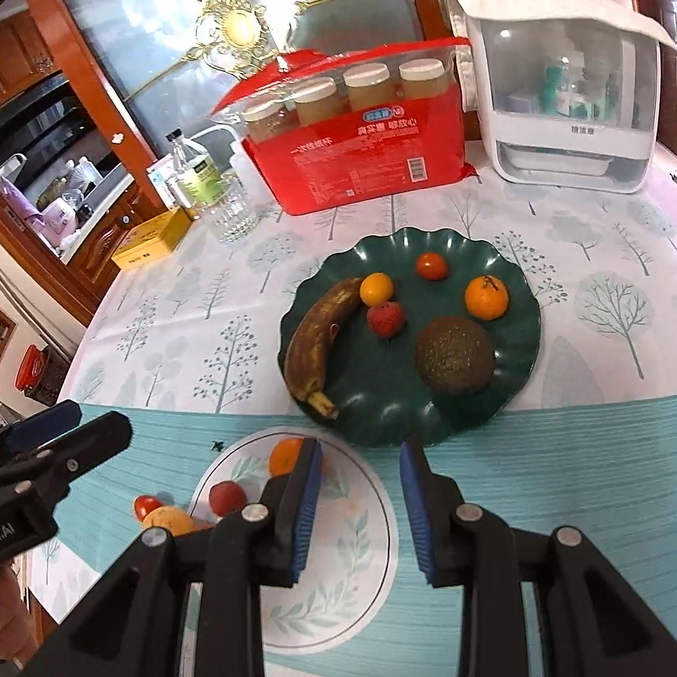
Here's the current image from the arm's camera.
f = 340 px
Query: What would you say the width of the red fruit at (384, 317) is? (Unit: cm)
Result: 3.3 cm or so.
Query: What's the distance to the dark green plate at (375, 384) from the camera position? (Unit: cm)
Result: Close to 29.1 cm.
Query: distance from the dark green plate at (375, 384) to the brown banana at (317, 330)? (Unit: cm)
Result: roughly 7.0 cm
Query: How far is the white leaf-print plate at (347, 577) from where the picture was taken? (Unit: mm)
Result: About 218 mm from the camera.
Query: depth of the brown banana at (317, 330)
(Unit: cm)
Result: 29.6 cm from the camera.
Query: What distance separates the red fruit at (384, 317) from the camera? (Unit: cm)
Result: About 28.9 cm from the camera.
